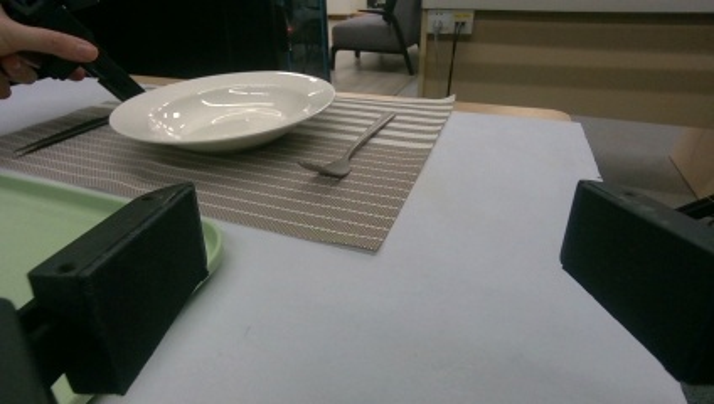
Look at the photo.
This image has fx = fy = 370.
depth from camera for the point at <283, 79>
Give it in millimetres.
428 millimetres

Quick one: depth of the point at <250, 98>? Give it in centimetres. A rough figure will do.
42 centimetres

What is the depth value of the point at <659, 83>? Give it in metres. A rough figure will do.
1.26 metres

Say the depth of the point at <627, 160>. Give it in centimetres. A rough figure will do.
181 centimetres

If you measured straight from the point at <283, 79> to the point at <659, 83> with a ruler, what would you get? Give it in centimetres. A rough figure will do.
143 centimetres

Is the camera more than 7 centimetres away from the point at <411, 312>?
yes

